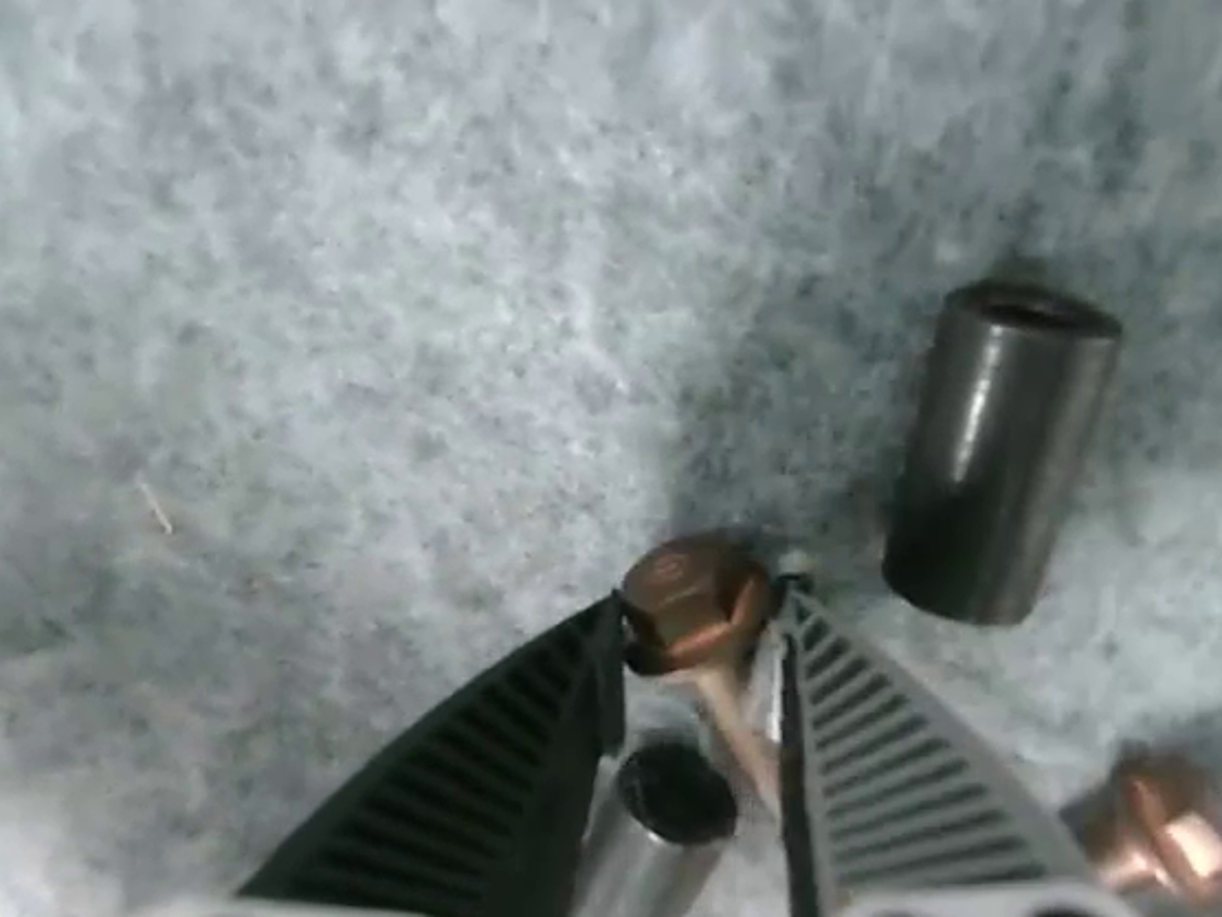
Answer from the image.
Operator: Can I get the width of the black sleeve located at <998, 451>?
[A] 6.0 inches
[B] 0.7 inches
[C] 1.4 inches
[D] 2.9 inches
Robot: B
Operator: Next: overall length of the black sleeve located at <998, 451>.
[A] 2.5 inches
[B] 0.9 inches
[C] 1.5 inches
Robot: C
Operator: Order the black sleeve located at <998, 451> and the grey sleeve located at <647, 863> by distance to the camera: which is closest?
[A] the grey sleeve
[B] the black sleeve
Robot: B
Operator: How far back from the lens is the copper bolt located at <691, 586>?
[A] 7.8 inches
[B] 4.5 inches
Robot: B
